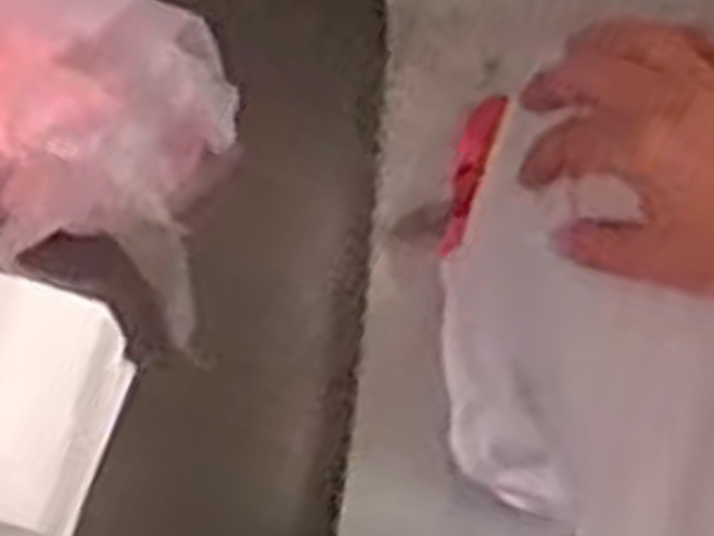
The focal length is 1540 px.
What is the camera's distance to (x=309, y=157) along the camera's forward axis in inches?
27.04

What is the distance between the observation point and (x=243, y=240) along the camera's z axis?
690mm

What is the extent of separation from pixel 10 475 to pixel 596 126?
0.901 feet

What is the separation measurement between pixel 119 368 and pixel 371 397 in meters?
0.50

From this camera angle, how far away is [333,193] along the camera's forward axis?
69.2 centimetres

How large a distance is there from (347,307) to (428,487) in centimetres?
40.6

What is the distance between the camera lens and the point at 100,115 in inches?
22.20

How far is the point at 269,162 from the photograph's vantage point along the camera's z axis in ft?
2.24

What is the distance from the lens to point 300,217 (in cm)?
69.2

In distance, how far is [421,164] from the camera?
50.41 inches

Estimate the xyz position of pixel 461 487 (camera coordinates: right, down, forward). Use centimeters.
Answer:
(7.3, 15.4, 108.2)

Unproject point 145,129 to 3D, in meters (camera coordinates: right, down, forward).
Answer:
(-0.080, -0.052, 0.583)

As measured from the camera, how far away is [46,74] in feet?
1.82

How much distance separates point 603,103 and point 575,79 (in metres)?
0.02

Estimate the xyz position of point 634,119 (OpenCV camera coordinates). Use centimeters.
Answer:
(11.0, -5.8, 63.8)

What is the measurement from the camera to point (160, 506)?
0.70 m

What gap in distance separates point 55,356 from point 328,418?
0.17 metres

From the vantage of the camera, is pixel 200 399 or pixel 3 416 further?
pixel 200 399

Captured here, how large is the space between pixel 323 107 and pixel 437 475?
0.46m
